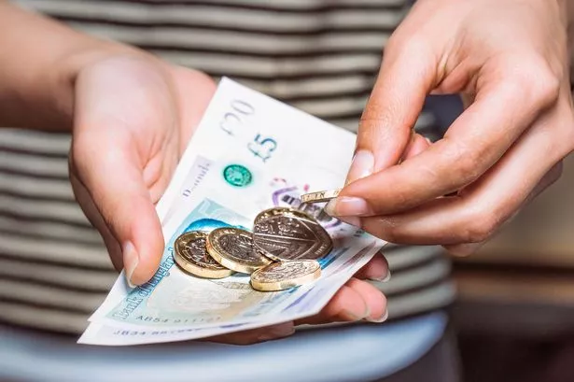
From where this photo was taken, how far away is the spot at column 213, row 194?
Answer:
397 mm
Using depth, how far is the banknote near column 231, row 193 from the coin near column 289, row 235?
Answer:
31 mm
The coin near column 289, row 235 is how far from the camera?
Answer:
379 mm
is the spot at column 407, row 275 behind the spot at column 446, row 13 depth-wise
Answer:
yes
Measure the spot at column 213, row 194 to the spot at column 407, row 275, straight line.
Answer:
77 mm
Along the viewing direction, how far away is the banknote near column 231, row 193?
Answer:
398 mm
